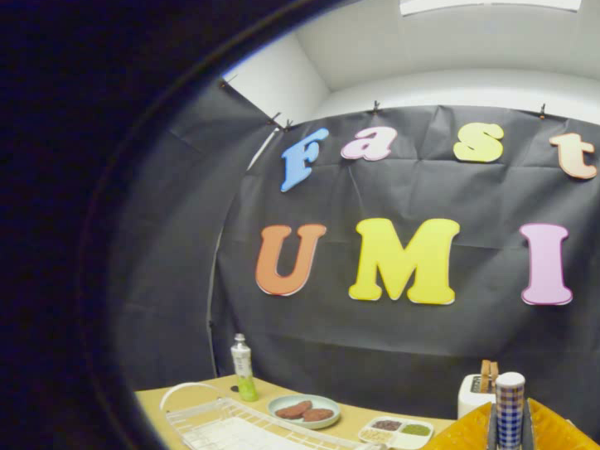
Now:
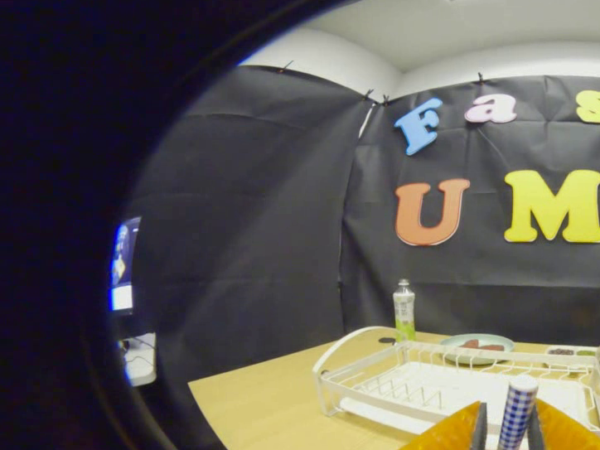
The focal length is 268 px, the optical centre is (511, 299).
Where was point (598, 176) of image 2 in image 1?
[455, 227]
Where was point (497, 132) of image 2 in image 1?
[364, 171]
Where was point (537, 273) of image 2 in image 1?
[379, 336]
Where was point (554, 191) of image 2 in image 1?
[403, 244]
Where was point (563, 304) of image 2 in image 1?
[401, 370]
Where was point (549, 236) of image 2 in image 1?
[393, 295]
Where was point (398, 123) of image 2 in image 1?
[284, 154]
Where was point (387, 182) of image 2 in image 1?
[257, 221]
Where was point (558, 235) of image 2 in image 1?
[402, 295]
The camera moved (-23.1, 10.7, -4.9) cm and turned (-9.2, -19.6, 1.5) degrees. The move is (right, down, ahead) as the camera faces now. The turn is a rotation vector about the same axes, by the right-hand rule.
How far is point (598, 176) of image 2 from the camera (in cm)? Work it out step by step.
In image 1: (455, 227)
Lens distortion: too large to triangulate
Estimated depth ~ 85.5 cm
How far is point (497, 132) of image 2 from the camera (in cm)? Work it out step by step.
In image 1: (364, 171)
Lens distortion: too large to triangulate
Estimated depth ~ 88.8 cm
